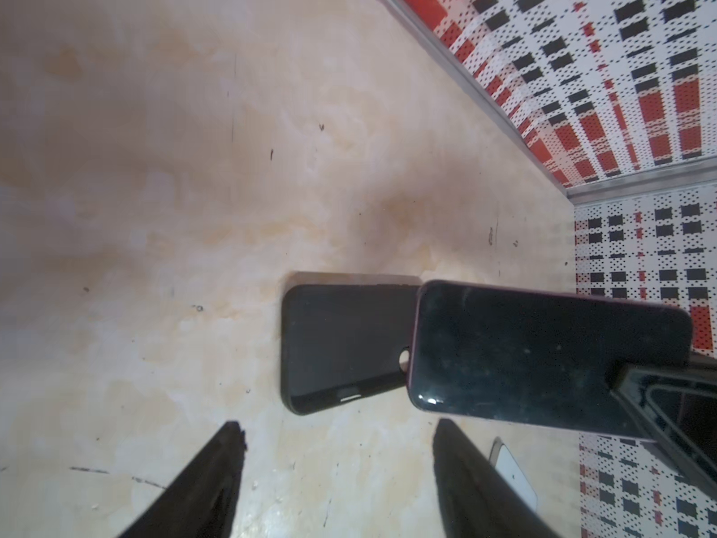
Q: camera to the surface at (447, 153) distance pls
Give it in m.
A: 0.326 meters
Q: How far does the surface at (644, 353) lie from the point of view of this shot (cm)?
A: 17.5 centimeters
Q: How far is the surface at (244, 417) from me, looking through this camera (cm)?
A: 16.4 centimeters
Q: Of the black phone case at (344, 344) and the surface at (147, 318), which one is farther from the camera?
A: the black phone case at (344, 344)
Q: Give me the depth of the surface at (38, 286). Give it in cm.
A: 11.0 centimeters
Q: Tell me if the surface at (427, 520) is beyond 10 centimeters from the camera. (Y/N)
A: Y
